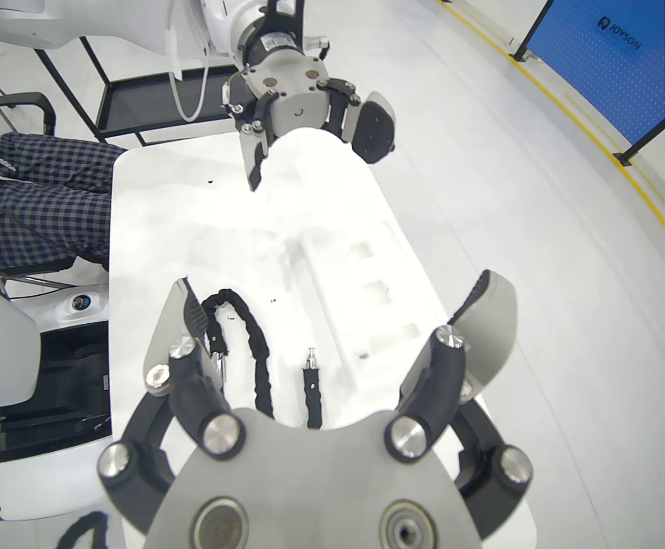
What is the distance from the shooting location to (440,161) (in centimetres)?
157.7

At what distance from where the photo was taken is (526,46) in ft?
7.271

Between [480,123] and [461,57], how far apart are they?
1.001 m

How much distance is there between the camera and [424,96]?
73.02 inches

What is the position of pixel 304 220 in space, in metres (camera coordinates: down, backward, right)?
(-0.099, -0.541, -0.046)

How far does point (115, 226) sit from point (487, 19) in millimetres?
4111

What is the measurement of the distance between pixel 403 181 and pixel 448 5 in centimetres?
311.7

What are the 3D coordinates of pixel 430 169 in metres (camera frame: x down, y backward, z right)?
(-0.605, -1.535, 0.665)

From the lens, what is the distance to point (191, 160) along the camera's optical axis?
1.918 ft

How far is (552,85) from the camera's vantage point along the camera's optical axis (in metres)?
2.164

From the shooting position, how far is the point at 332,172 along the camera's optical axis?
60.2 cm

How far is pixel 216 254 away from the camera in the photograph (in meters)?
0.493

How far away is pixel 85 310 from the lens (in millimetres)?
650

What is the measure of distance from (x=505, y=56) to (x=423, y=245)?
2.695 meters

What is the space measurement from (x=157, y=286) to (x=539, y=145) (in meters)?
2.540

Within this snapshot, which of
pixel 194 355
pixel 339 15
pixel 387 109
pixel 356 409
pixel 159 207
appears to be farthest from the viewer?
pixel 339 15

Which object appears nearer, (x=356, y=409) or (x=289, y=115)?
(x=289, y=115)

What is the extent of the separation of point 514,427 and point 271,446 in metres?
1.344

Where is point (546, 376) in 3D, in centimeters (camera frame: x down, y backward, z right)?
(50.2, -104.7, 100.8)

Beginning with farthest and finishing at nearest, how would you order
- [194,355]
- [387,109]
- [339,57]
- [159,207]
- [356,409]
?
[339,57], [159,207], [356,409], [387,109], [194,355]

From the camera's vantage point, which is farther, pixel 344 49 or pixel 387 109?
pixel 344 49

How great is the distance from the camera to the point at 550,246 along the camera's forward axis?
1.364 metres

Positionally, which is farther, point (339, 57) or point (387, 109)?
point (339, 57)
